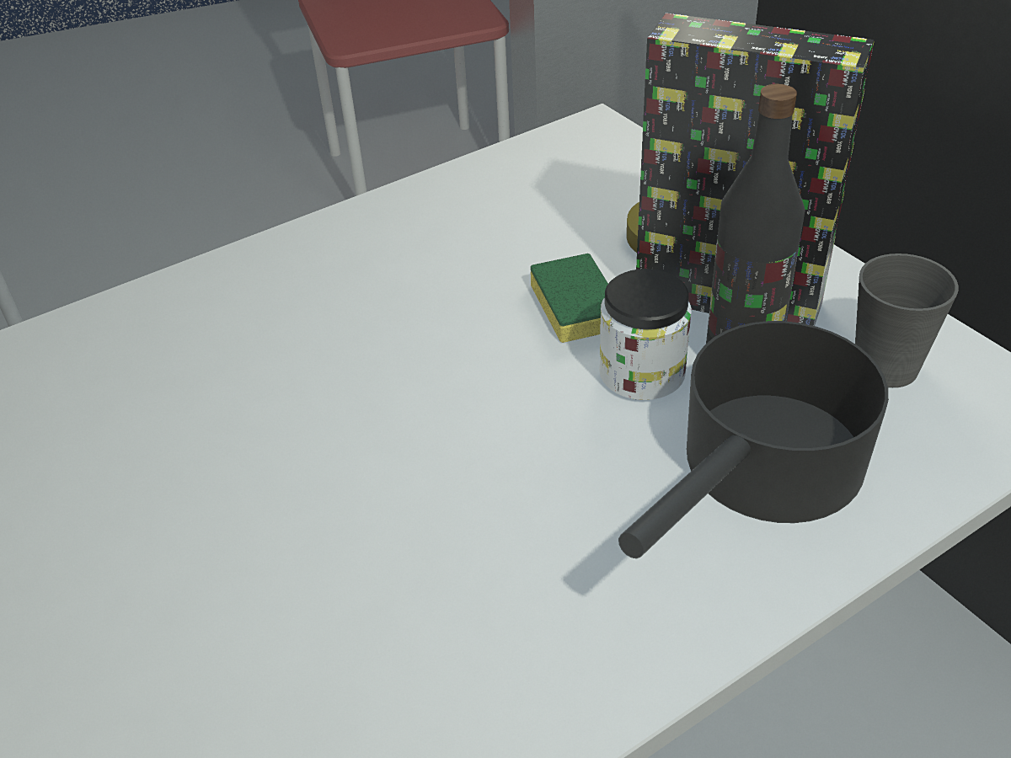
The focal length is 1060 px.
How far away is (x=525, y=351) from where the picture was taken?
112.8 centimetres

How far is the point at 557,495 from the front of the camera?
3.199ft

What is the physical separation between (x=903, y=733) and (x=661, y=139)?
1059mm

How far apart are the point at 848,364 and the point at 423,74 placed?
8.462 ft

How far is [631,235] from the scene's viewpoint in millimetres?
1248

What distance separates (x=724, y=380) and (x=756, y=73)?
0.287 meters

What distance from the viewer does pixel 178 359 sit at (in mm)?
1144

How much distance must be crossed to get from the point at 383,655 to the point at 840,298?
2.116 ft

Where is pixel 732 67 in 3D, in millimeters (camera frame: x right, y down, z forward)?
(208, -285, 970)

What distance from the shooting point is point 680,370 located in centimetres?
105.2

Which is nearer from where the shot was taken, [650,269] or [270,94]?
[650,269]

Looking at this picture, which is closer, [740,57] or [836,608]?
[836,608]

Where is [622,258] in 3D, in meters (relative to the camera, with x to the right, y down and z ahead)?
(0.137, -0.141, 1.244)

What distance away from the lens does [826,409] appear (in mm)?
1033

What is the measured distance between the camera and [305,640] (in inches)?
34.26

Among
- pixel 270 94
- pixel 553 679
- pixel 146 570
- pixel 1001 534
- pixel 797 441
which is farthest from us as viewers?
pixel 270 94

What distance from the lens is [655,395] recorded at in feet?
3.454
